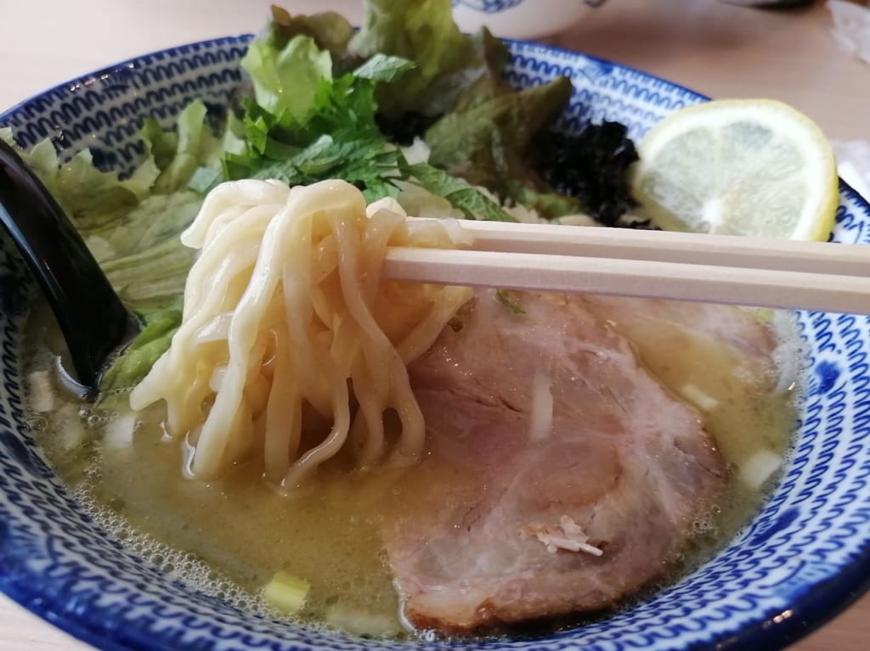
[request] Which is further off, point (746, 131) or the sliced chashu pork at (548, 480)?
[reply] point (746, 131)
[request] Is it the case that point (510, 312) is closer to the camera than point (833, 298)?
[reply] No
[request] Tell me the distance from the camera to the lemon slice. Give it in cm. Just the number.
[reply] 28.0
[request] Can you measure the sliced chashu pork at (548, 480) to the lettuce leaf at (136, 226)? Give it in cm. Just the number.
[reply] 12.8
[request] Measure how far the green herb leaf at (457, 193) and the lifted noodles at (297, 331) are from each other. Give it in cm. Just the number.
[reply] 7.4
